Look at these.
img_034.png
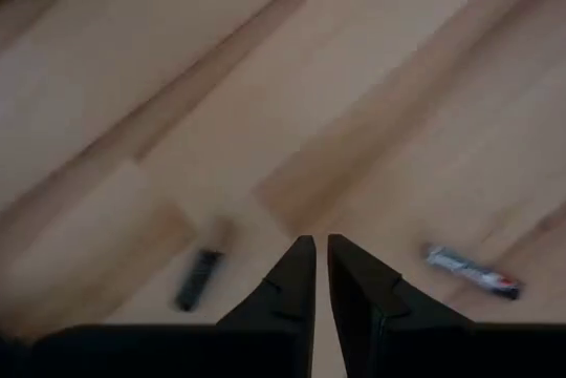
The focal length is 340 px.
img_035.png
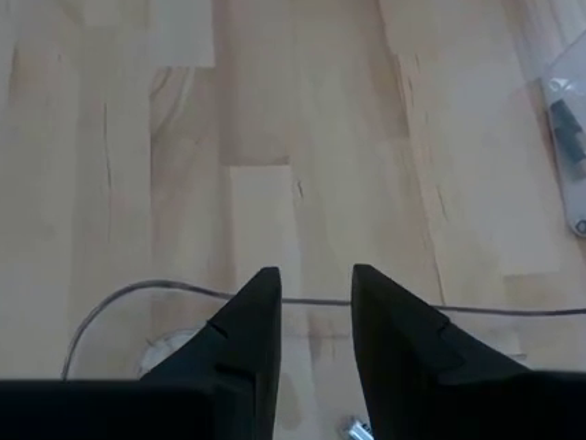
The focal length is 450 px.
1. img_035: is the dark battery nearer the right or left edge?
right
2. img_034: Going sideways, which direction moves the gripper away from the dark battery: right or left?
right
